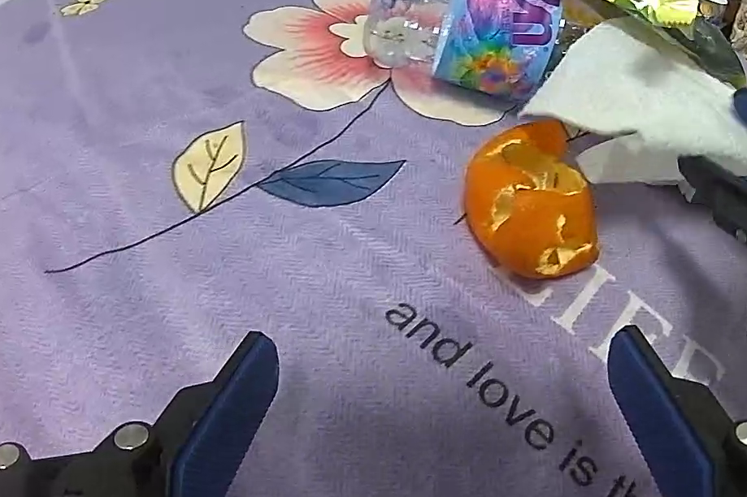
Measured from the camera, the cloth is 164 millimetres away.
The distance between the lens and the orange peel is 170 millimetres.
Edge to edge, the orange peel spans 48 millimetres.
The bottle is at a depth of 206 millimetres.
